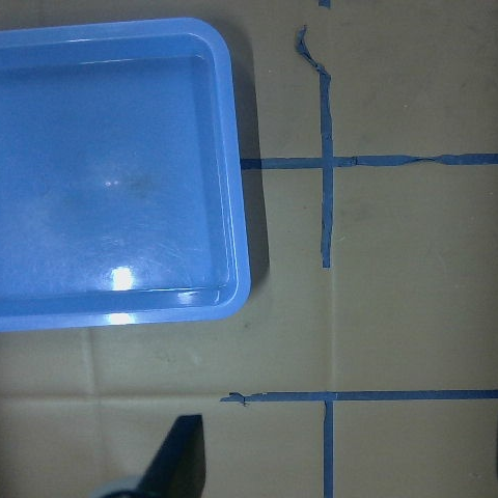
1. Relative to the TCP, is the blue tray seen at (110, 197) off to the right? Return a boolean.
false
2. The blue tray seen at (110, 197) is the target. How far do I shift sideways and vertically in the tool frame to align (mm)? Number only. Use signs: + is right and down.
-206, -73
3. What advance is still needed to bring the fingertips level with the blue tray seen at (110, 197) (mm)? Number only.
311
